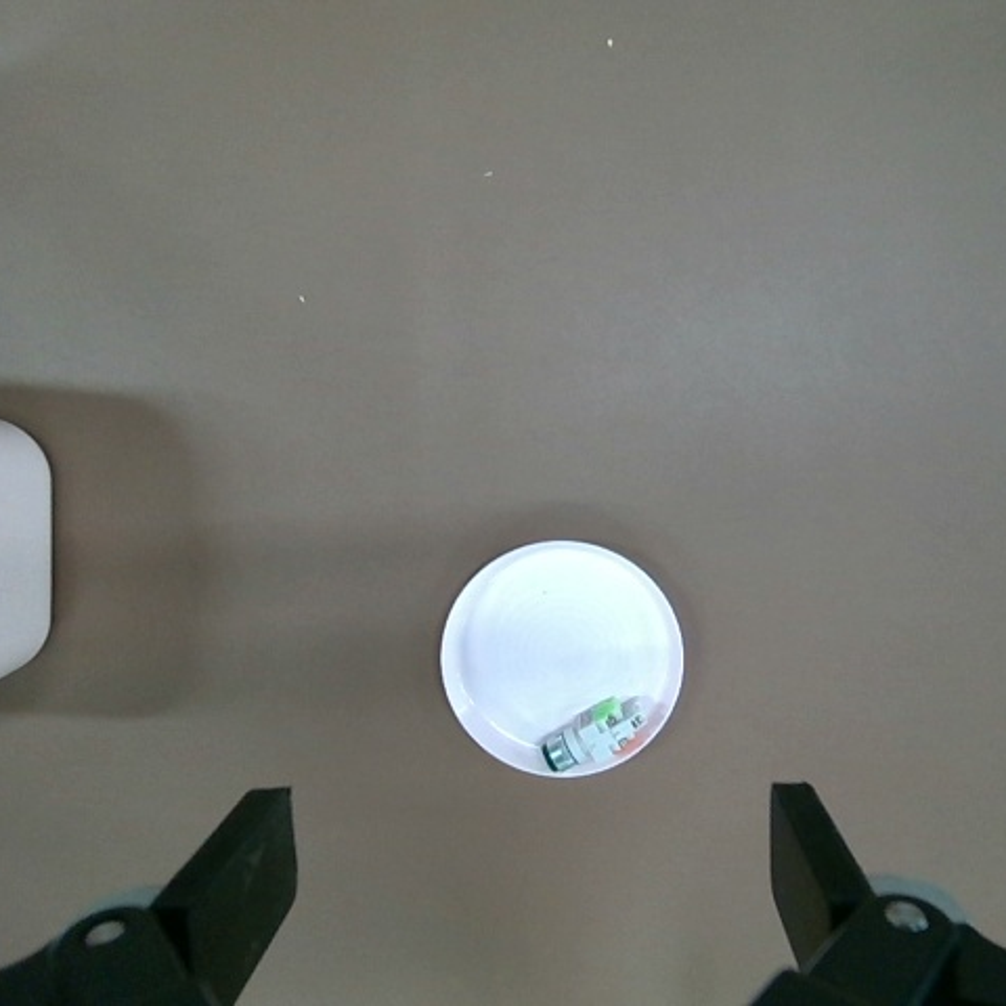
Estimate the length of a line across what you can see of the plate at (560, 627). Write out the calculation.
True size ≈ 18.5 cm
Opposite edges: (441, 659), (682, 659)
Apparent size = 682 - 441 = 241 px
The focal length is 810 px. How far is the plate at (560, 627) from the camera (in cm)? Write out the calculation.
Depth = focal length * true size / apparent size = 810 * 18.5 / 241 = 62.2 cm
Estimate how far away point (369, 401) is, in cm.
61.8
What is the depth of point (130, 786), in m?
0.648
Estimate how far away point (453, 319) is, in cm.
61.1
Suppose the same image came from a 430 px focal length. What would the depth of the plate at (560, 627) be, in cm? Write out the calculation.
Depth = focal length * true size / apparent size = 430 * 18.5 / 241 = 33.0 cm
